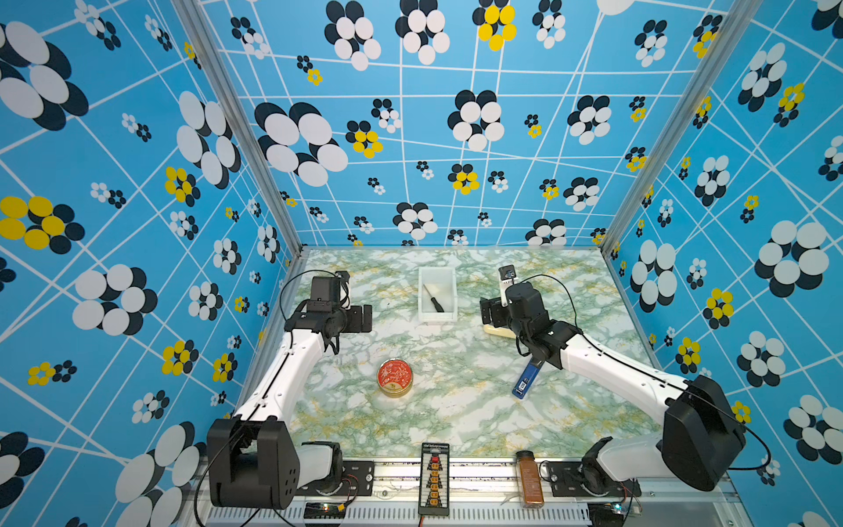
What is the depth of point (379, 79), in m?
0.824
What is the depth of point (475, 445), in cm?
80.0
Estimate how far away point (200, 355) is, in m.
0.769
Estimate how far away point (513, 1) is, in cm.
71.0
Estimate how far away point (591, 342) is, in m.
0.567
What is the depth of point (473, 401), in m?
0.871
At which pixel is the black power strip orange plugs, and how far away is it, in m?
(434, 500), 0.706 m
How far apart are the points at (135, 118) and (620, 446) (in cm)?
107.6
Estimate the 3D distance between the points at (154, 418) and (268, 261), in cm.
55.8
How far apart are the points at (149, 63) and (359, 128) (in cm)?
45.2
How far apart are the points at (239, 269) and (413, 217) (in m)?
0.574
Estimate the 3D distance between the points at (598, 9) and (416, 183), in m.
0.614
